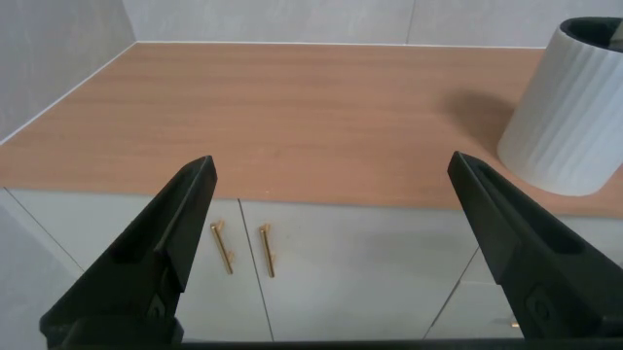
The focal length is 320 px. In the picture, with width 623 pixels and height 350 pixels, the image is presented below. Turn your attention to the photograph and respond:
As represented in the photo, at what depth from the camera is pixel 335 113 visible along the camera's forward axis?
1.811 ft

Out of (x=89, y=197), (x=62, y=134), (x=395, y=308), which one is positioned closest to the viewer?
(x=89, y=197)

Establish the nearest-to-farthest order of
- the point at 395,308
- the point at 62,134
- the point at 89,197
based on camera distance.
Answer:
1. the point at 89,197
2. the point at 62,134
3. the point at 395,308

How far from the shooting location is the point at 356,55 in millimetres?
738

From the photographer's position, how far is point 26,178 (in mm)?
449

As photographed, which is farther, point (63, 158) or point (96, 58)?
point (96, 58)

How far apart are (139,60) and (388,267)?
712mm

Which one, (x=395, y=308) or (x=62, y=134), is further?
(x=395, y=308)

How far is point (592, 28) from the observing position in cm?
36.3

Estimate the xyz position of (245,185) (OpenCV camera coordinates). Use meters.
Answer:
(-0.085, 0.009, 0.425)

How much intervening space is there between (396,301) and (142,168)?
1.736 ft

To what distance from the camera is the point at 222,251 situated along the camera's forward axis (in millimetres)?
503

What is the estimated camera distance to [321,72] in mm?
673

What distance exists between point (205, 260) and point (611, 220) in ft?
1.983

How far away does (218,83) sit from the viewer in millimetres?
646

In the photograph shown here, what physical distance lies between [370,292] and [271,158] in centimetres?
33.8

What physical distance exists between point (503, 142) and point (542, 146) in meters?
0.055

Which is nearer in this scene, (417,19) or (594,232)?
(594,232)

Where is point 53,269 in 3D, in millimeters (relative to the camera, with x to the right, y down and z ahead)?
(-479, 172, 587)

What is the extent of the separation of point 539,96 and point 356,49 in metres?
0.485

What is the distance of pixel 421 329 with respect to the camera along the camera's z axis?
75.9 cm

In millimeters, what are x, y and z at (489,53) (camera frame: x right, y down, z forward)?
(430, -298, 753)

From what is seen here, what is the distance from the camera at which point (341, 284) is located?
59.3 centimetres
